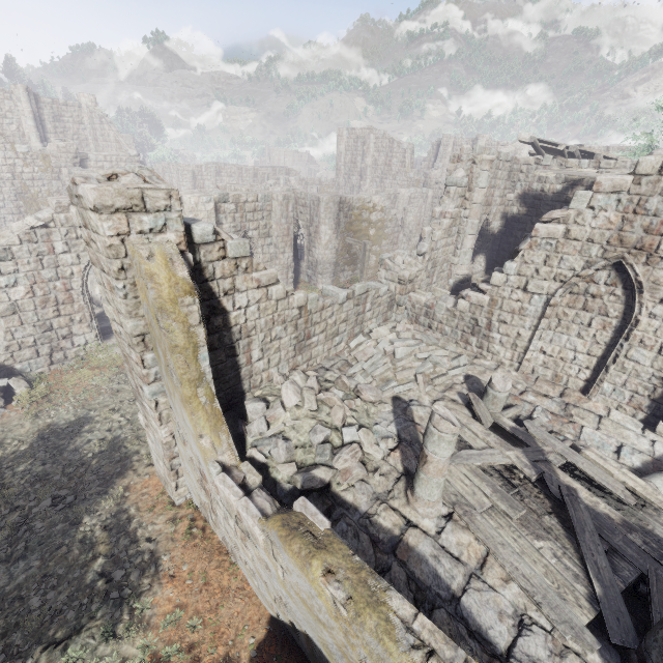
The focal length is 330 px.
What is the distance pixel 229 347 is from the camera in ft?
26.6

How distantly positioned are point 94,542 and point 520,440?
10160mm

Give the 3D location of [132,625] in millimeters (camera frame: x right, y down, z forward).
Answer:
(-3656, 5385, 6078)

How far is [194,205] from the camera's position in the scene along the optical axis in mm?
14945

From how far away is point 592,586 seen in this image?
212 inches

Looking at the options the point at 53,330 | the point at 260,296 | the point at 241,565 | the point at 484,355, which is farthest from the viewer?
the point at 53,330

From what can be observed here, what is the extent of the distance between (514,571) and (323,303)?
25.3 feet

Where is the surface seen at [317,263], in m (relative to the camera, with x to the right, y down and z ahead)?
(-0.96, -4.66, 22.75)

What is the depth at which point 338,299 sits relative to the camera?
10727 millimetres

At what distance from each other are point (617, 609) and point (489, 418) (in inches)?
167

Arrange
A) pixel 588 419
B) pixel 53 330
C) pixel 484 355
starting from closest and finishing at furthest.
pixel 588 419
pixel 484 355
pixel 53 330

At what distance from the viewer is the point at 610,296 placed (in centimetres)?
926

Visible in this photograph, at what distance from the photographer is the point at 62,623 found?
20.0 feet

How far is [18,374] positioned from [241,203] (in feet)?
38.8

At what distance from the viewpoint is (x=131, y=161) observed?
2952cm

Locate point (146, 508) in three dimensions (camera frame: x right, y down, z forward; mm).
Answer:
(-4537, 4333, 8133)

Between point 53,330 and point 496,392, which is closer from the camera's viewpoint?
point 496,392

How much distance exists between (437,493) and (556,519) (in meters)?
2.40

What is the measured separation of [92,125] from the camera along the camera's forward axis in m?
32.9

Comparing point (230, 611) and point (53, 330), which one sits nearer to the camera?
point (230, 611)

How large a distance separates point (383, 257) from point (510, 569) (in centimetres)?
1044

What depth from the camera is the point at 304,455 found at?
734 cm

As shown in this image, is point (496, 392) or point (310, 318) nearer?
point (496, 392)
